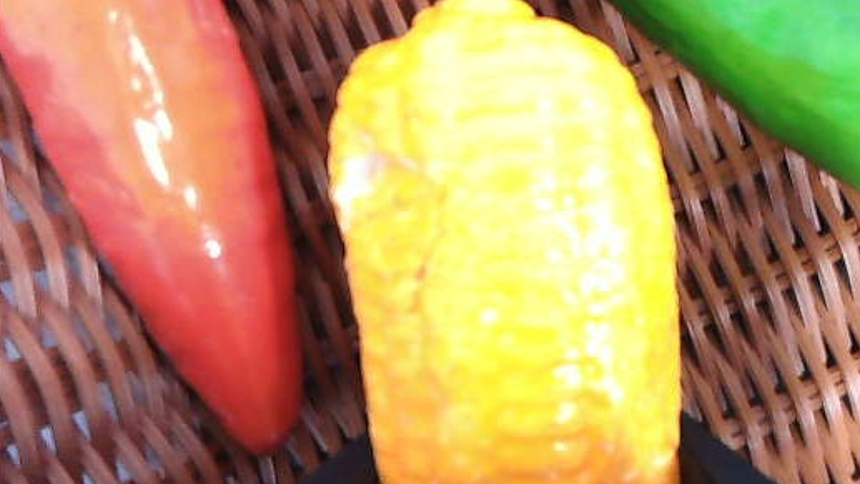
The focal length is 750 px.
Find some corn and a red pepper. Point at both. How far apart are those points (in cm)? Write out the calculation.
Corn: pixel (506, 333), depth ≈ 8.4 cm
Red pepper: pixel (140, 137), depth ≈ 10.9 cm
Difference in the image plane ≈ 5.9 cm
Depth difference = 10.9 − 8.4 = 2.5 cm
Distance = √(difference in the image plane² + depth difference²) = √(5.9² + 2.5²) = 6.4 cm
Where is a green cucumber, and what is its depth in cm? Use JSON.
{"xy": [772, 2], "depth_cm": 11.1}
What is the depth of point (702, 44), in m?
0.117
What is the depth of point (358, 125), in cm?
8.8
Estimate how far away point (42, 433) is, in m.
0.134
